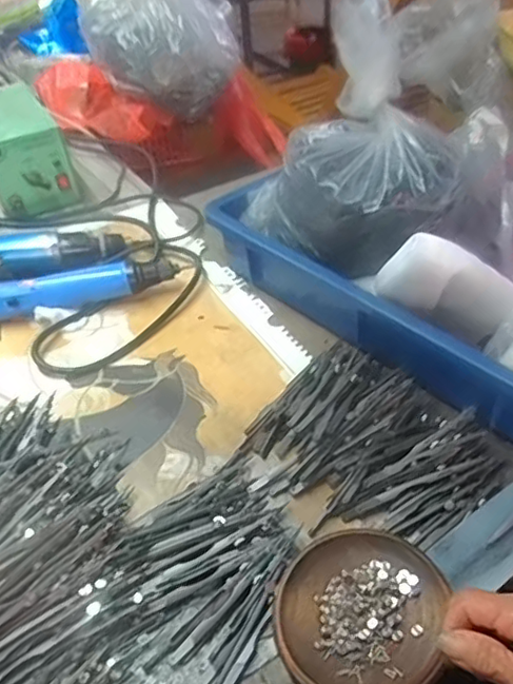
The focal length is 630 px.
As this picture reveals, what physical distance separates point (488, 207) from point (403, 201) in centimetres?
11.4

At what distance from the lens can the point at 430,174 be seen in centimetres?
53.5

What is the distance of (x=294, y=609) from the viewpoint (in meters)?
0.408

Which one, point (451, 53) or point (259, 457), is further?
point (451, 53)

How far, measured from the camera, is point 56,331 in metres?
0.660

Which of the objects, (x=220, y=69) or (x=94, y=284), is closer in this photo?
(x=94, y=284)

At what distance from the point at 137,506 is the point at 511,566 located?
28.1 centimetres

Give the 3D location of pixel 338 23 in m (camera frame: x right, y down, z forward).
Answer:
(0.069, -0.257, 0.525)

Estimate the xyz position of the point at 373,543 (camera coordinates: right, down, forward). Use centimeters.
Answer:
(8.3, 14.2, 43.4)

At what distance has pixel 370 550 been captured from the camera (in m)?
0.432

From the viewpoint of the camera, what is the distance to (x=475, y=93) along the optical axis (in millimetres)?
808

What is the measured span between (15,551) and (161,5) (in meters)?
0.797

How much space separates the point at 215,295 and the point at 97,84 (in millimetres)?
491

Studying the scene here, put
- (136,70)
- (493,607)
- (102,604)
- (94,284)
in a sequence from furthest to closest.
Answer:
(136,70) > (94,284) > (102,604) > (493,607)

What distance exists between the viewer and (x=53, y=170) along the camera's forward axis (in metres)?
0.797

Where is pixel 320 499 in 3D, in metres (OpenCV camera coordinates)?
(0.051, 0.123, 0.488)

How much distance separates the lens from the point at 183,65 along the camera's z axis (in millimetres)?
962

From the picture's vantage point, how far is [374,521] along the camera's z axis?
467 mm

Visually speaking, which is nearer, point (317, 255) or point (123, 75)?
point (317, 255)

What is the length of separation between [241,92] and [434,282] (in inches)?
26.67

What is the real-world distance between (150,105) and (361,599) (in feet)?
2.668

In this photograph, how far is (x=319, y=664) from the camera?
0.384m

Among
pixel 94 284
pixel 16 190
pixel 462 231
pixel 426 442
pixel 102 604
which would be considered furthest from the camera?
pixel 16 190
